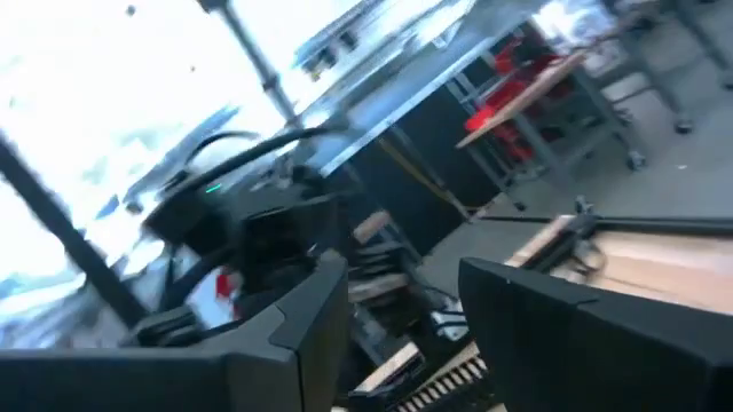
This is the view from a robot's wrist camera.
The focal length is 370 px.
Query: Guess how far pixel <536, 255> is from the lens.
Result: 713 mm
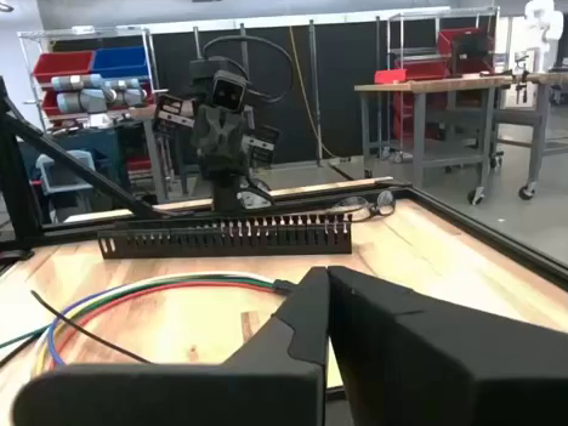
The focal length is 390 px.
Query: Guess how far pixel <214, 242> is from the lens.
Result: 610 mm
